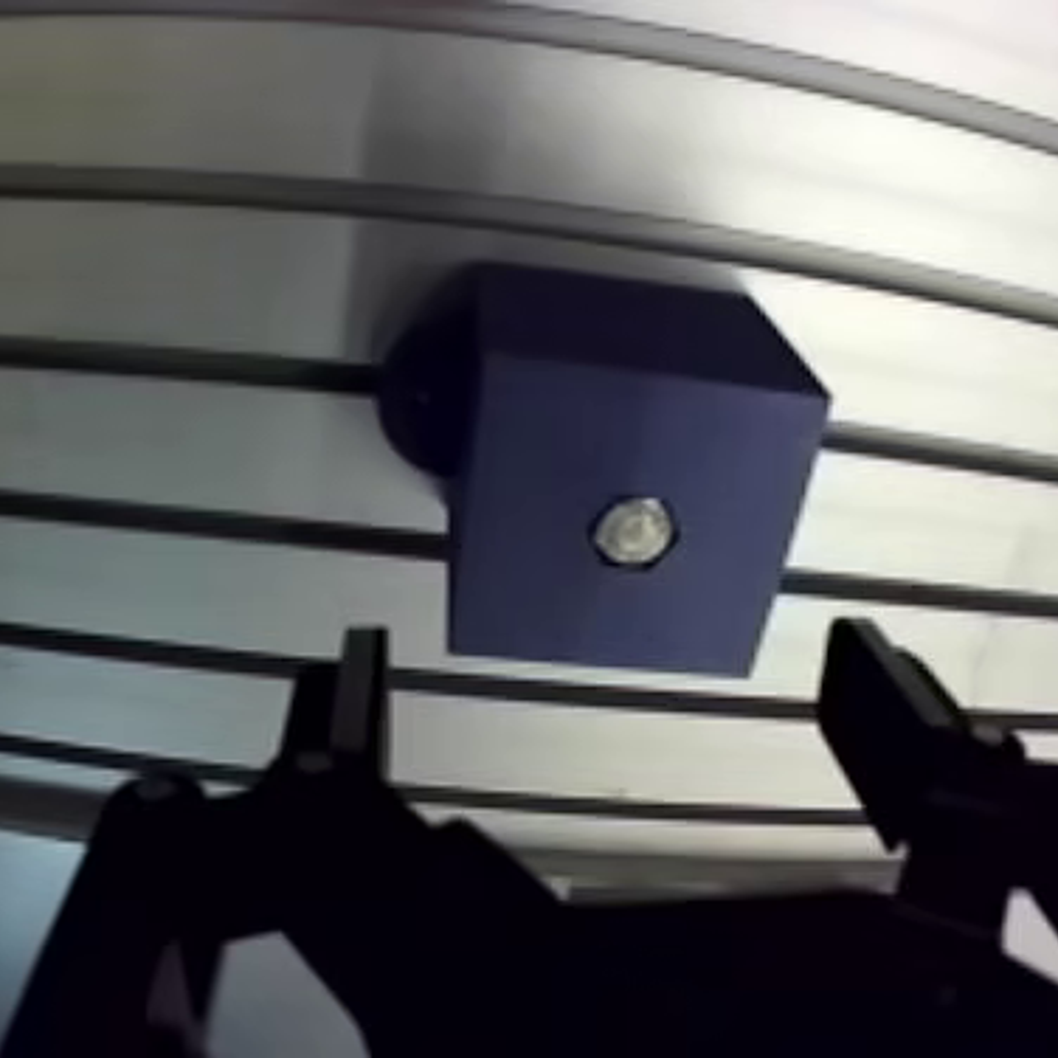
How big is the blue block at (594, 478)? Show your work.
True size ~ 9.5 cm
Opposite edges: (578, 663), (613, 279)
Apparent size = sqrt((613 - 578)**2 + (663 - 279)**2) = 386 px
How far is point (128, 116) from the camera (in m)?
0.254
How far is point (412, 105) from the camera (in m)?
0.252
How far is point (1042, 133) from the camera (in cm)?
25.1
